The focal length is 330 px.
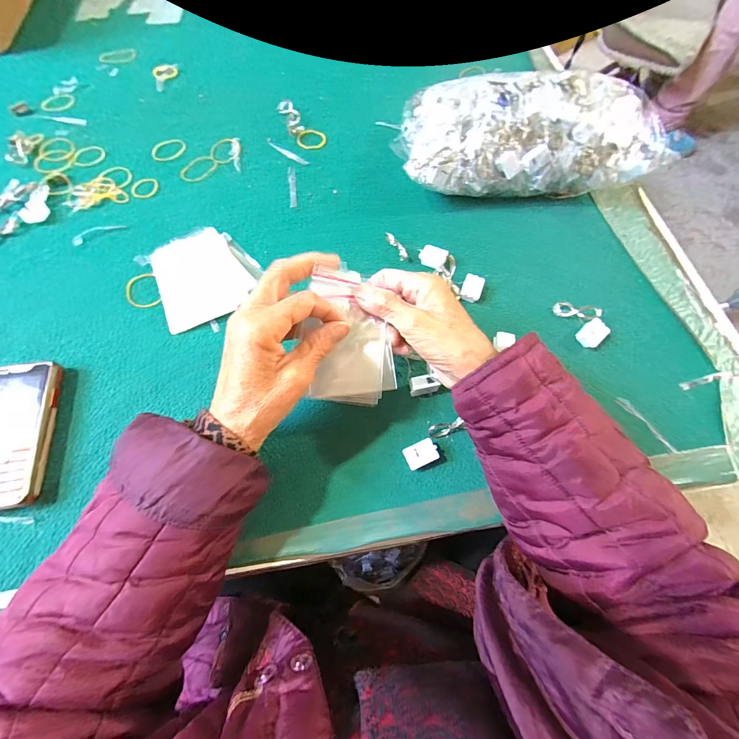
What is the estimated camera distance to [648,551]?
216 millimetres

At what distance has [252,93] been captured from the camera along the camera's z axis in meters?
0.48

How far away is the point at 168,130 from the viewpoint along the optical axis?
0.45 m

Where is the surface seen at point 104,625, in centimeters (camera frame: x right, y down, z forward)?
(-15.7, 15.1, 19.7)

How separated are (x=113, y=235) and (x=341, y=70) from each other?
417 mm

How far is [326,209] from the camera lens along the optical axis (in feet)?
1.34

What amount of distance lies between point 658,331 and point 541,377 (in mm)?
227

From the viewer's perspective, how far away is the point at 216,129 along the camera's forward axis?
45.9 centimetres

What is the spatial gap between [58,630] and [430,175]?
48.1cm

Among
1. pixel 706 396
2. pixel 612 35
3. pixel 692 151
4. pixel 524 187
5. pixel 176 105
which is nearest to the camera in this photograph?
pixel 706 396

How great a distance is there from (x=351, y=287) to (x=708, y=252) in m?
1.37

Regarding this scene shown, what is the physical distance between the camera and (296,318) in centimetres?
22.3

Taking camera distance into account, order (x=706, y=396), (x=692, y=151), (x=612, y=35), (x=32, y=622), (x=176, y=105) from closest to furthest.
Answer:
(x=32, y=622)
(x=706, y=396)
(x=176, y=105)
(x=612, y=35)
(x=692, y=151)

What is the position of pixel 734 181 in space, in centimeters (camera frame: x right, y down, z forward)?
(127.7, -65.7, 116.3)

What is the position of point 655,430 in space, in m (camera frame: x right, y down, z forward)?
(0.268, 0.057, 0.311)

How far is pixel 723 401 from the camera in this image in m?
0.32

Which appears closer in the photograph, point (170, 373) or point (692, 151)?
point (170, 373)

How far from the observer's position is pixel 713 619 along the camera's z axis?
0.641 feet

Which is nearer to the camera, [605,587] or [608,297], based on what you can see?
[605,587]

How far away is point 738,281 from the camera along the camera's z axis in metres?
0.95

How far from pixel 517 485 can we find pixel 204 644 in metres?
0.35

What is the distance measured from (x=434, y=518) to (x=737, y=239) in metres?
1.46

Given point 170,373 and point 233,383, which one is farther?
point 170,373
